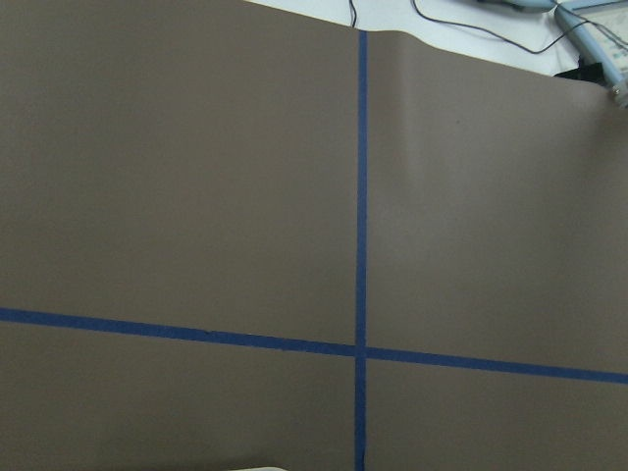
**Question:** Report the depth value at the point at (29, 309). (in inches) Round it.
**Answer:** about 13 in

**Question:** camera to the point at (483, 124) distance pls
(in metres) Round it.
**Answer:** about 0.49 m

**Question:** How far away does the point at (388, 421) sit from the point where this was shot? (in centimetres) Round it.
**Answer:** about 37 cm

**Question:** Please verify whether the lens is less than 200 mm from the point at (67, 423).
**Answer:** no

